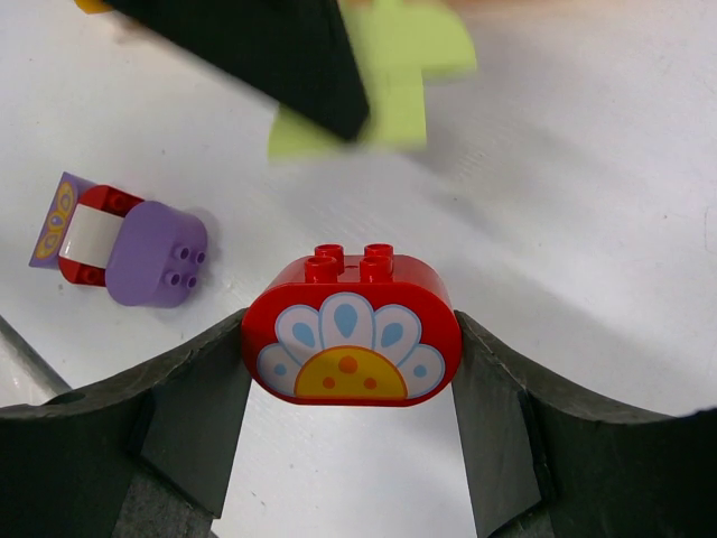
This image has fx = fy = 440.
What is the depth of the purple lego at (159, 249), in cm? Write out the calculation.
Physical size ≈ 5.7 cm
Edge pixels: (142, 304), (173, 209)
Size in pixels = sqrt((173 - 142)^2 + (304 - 209)^2) = 100 px
Depth = focal length * physical size / size in pixels = 440 * 5.7 / 100 = 25.1 cm
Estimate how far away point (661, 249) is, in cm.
21.9
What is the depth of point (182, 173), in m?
0.29
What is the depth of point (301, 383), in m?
0.13
